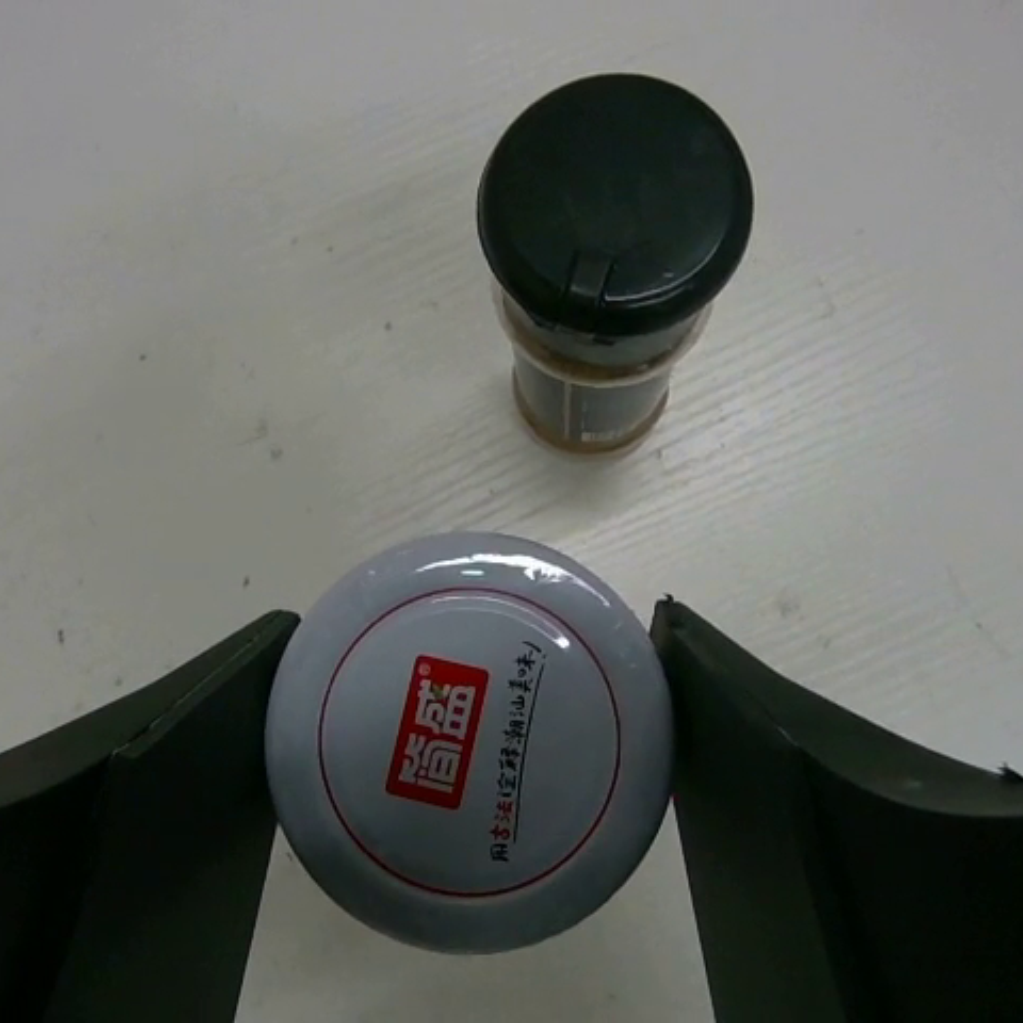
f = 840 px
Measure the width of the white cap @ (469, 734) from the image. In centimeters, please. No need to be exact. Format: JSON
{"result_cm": 6}
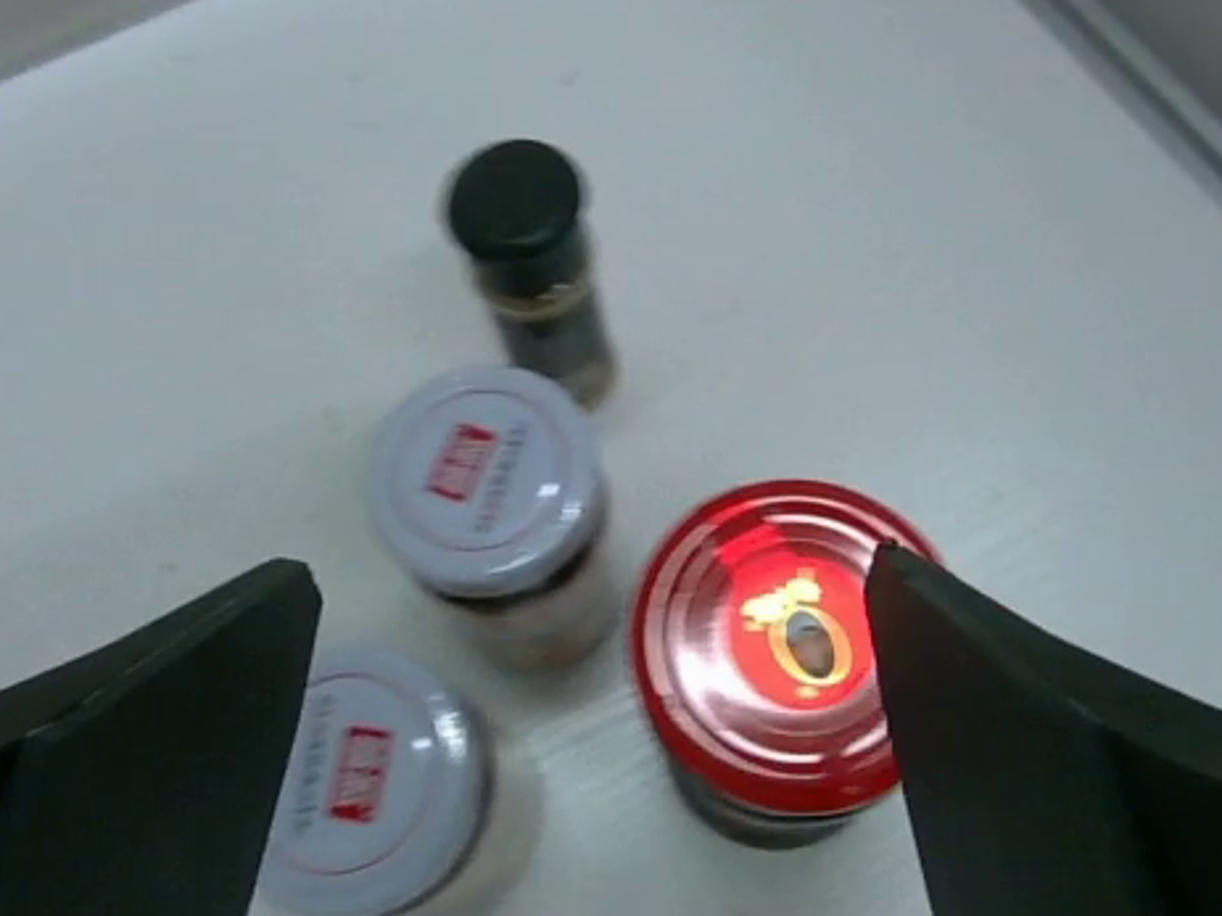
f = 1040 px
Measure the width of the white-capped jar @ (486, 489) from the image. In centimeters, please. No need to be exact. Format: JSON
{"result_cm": 6}
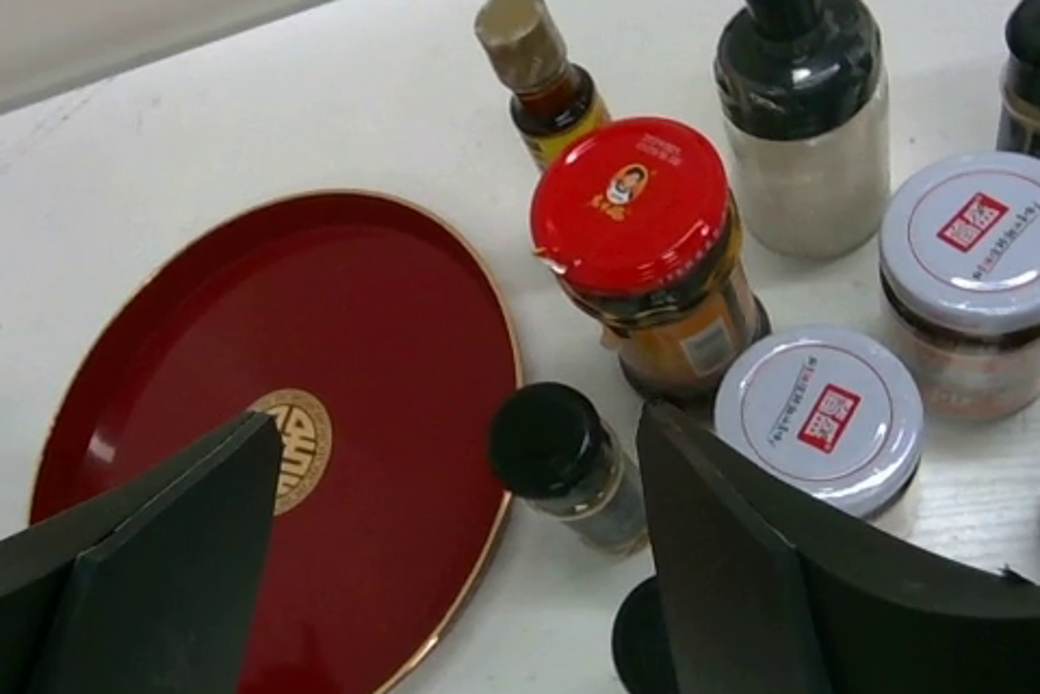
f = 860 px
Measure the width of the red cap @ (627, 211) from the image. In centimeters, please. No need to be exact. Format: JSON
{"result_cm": 6}
